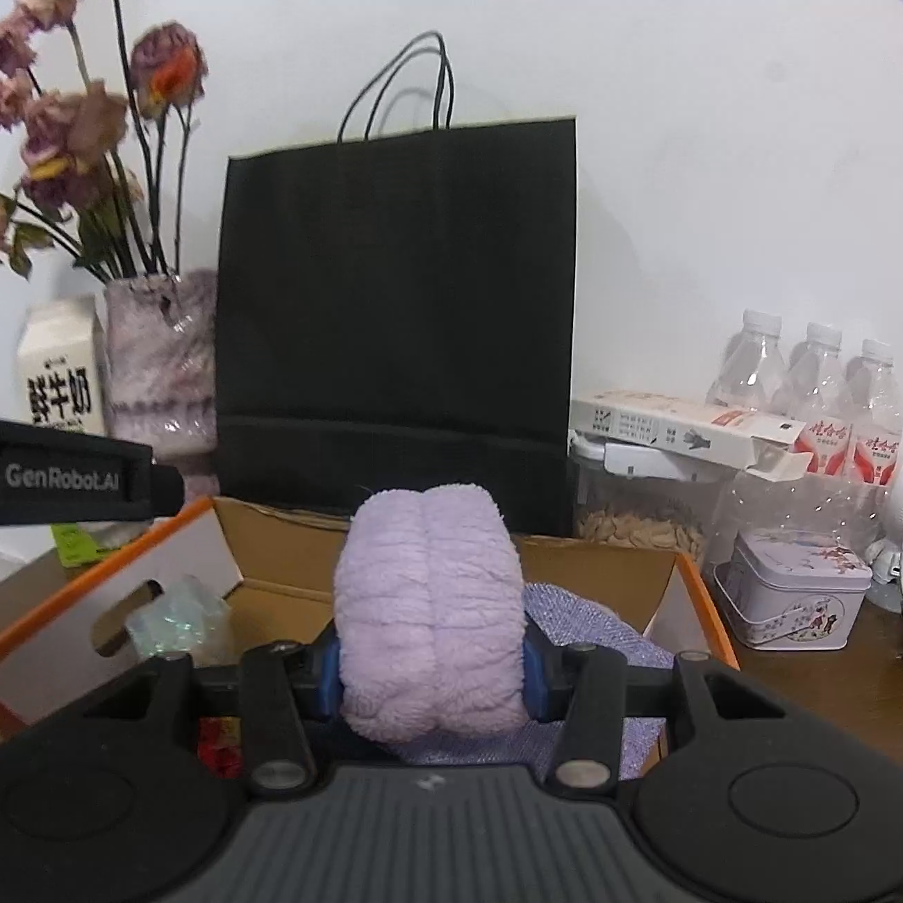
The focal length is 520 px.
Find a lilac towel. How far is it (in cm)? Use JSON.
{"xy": [430, 612], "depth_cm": 11.1}
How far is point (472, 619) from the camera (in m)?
0.110
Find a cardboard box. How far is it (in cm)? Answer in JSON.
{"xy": [271, 562], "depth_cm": 36.1}
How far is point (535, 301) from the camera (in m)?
0.275
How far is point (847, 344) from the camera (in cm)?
32.6
